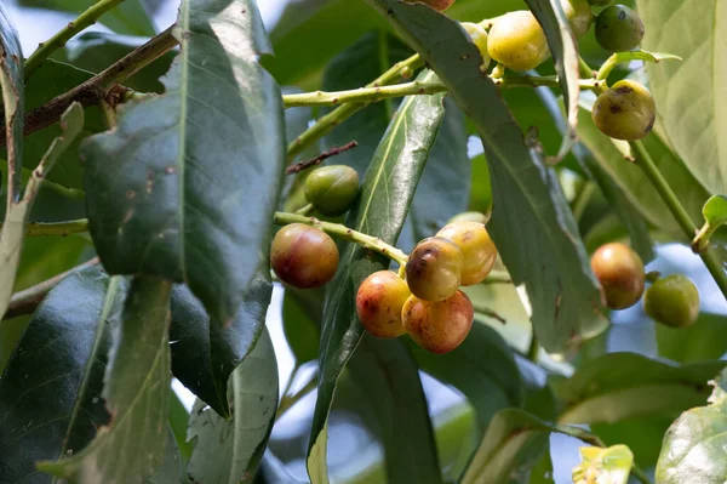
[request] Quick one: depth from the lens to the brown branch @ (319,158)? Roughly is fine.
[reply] about 37 cm
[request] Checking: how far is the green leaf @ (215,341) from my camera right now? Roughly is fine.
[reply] about 31 cm
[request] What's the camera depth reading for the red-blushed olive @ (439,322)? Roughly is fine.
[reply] about 30 cm
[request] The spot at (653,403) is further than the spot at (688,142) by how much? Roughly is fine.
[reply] about 6 cm
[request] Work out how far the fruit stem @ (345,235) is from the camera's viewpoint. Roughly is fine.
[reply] about 33 cm
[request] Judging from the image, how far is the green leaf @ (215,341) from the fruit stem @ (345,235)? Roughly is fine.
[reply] about 4 cm
